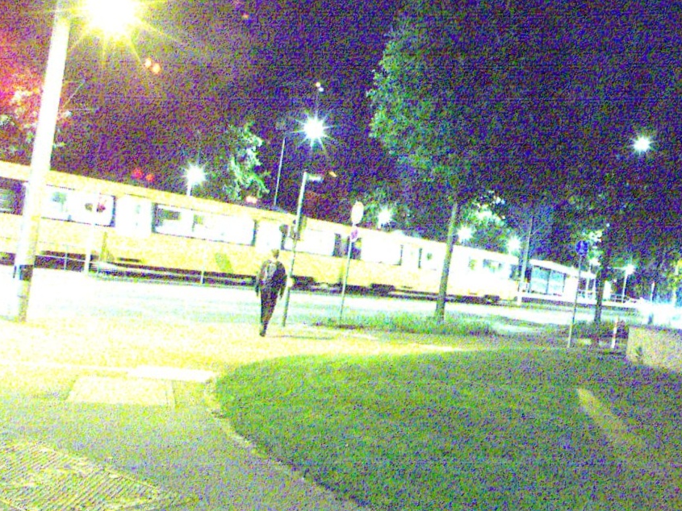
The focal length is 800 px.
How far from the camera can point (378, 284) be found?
4417cm

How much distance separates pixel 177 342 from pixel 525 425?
314 inches

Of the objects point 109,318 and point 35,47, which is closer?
point 109,318

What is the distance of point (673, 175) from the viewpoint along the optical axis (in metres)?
34.3

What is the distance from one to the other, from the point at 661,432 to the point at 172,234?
30.3m

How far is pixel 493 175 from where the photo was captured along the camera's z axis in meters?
23.0

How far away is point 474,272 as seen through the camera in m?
51.3

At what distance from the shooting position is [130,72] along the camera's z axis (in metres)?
74.3

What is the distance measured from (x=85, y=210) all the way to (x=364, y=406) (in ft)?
91.7

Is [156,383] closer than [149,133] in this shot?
Yes

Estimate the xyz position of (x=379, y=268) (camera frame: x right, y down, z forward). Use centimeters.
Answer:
(223, 73, 4405)

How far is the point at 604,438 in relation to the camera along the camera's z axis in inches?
230

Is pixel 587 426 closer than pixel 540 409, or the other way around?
pixel 587 426

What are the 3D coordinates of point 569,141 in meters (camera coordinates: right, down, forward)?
(6.81, -3.29, 23.28)

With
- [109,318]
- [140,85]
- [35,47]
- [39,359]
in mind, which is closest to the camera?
[39,359]

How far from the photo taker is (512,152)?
2280 centimetres

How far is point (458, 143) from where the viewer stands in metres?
23.2

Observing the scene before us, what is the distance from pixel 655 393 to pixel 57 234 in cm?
2684

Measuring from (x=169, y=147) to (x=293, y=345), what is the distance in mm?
43262

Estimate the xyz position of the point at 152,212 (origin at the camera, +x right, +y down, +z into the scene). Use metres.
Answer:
(-7.45, -1.65, 33.03)

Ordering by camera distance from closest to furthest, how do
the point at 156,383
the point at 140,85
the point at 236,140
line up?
the point at 156,383
the point at 236,140
the point at 140,85

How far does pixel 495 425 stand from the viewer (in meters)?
6.21

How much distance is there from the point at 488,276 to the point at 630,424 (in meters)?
47.9
